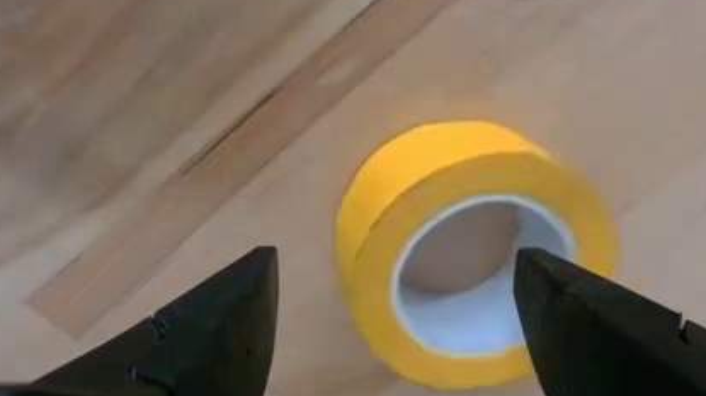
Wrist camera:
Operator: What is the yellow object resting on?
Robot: The yellow object is resting on a wooden surface.
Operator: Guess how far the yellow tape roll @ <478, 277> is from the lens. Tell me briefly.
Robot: It's roughly 0.153 m from the lens.
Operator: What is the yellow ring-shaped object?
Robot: It is a roll of tape.
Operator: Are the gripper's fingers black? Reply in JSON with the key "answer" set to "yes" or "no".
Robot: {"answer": "yes"}
